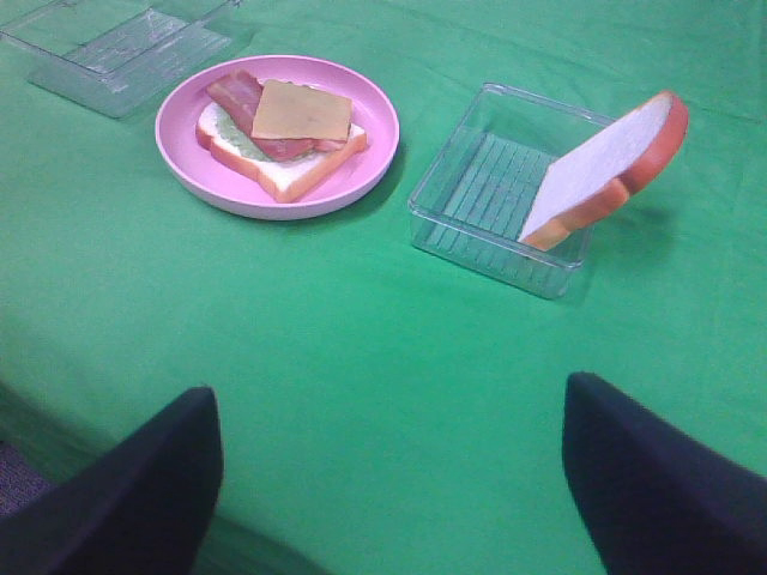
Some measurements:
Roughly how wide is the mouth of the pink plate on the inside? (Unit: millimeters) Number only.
199
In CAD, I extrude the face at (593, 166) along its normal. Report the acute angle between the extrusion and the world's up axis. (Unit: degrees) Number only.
62
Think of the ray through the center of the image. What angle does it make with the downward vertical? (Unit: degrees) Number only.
39
